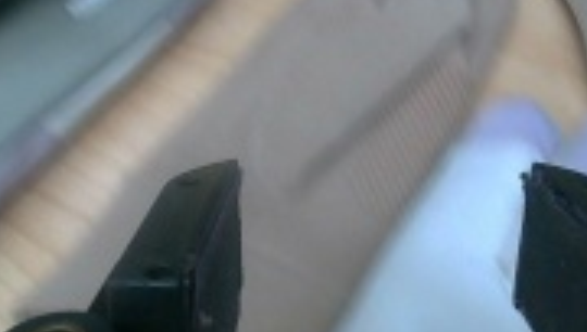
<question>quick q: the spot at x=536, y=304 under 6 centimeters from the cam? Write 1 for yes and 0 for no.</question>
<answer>0</answer>
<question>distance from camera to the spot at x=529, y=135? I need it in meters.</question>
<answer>0.213 meters</answer>
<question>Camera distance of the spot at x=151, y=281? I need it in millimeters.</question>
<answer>72 millimeters</answer>
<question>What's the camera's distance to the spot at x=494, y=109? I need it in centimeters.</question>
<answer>22.5 centimeters</answer>
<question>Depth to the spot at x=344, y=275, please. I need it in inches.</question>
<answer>8.8 inches</answer>
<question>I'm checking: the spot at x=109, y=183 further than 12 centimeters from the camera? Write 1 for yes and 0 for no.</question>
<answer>1</answer>
